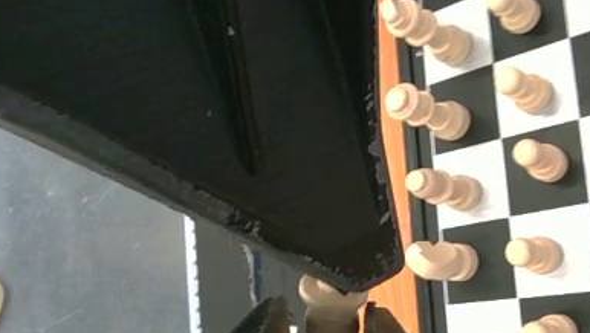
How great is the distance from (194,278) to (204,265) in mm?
13

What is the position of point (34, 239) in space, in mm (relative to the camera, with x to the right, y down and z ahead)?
(-234, 67, 610)

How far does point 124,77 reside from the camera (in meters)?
0.091

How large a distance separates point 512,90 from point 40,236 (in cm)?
47.1

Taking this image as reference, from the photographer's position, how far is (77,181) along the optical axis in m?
0.571

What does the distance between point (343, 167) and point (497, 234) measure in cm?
19.1

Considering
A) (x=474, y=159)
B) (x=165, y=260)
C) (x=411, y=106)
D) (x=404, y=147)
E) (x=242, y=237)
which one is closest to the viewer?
(x=242, y=237)

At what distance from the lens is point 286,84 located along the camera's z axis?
0.344 feet

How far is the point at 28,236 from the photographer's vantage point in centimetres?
61.7

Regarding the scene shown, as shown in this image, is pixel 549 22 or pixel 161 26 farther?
pixel 549 22

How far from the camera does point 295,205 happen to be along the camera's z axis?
10.8cm

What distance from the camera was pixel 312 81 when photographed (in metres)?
0.107

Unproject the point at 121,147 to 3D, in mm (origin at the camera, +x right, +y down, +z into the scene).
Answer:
(-23, -2, 91)

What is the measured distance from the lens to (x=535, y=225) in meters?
0.271

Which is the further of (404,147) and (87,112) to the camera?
(404,147)

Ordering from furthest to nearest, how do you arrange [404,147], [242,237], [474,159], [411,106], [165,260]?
[165,260] → [404,147] → [474,159] → [411,106] → [242,237]

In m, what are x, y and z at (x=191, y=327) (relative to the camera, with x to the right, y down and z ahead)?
(-0.069, 0.110, 0.443)

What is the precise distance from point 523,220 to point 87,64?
0.228 meters

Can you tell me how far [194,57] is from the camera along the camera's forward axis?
0.319 ft

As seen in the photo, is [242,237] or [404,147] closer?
[242,237]

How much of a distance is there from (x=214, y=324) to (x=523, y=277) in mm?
226

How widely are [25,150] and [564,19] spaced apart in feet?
1.713

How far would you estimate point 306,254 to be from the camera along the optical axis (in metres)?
0.111
